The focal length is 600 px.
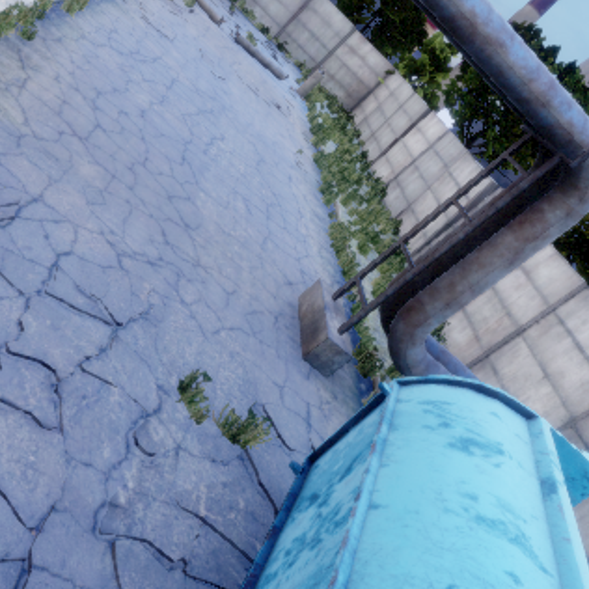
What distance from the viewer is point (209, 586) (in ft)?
18.3

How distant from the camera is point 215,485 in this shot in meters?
6.41

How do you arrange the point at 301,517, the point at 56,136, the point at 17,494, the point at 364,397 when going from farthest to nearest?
the point at 364,397 → the point at 56,136 → the point at 301,517 → the point at 17,494

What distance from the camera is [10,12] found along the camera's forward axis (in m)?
8.92

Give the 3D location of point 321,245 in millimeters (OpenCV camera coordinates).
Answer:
(597, -1276, 14428)

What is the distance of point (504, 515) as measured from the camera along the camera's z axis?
14.4ft

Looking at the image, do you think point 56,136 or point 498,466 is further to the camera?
point 56,136

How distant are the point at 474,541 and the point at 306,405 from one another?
16.5ft

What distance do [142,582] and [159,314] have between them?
10.5 ft

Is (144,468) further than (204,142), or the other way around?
(204,142)

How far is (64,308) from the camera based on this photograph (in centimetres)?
623

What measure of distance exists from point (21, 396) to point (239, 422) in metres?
2.83

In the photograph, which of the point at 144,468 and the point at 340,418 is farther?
the point at 340,418

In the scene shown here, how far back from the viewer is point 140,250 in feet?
26.5

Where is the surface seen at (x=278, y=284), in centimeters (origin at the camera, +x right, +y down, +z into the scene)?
(-33, -25, 1096)

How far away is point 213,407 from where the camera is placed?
281 inches

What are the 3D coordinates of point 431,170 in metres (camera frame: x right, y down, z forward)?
(5.19, -4.91, 23.04)

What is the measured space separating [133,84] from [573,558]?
11.0m

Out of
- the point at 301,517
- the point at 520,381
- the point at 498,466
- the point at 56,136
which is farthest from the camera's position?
the point at 520,381

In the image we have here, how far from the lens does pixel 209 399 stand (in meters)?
7.16

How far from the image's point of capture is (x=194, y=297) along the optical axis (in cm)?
841

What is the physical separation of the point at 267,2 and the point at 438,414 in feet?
102

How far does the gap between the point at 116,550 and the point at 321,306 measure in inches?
234
